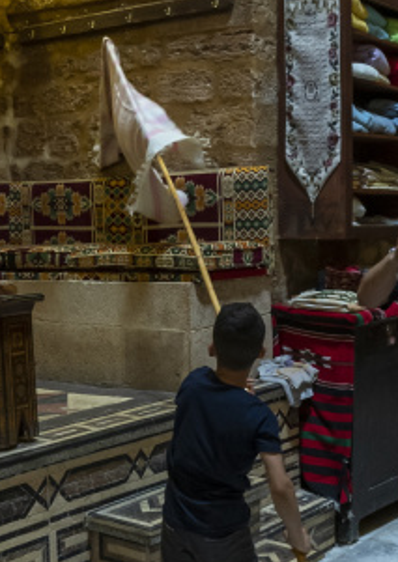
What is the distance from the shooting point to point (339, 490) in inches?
168

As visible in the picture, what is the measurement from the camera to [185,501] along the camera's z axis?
8.52ft

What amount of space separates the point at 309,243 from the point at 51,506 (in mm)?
2150

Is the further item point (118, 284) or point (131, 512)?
point (118, 284)

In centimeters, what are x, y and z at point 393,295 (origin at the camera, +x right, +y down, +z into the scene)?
(63, 4, 299)

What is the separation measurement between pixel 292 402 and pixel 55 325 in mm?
1330

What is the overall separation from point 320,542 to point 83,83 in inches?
105

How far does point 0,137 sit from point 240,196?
160 cm

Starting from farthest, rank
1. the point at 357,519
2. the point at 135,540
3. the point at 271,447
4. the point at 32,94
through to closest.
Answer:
the point at 32,94
the point at 357,519
the point at 135,540
the point at 271,447

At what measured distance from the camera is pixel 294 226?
4.55 m

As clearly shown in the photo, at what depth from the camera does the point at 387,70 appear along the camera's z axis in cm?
474

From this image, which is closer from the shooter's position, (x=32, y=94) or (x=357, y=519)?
(x=357, y=519)

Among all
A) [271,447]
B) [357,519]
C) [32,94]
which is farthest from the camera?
[32,94]

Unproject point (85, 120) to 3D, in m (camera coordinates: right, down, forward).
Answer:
(-0.64, -0.90, 4.99)

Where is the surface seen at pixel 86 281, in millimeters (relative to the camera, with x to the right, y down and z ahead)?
(-573, -5, 4657)

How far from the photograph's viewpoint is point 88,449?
337 centimetres

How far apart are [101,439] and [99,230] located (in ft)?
5.60

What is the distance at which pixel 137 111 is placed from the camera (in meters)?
3.79

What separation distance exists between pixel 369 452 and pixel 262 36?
6.84ft

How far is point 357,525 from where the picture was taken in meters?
4.31

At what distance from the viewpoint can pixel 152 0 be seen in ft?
15.5

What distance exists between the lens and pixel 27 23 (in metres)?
5.16

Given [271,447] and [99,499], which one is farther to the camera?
[99,499]
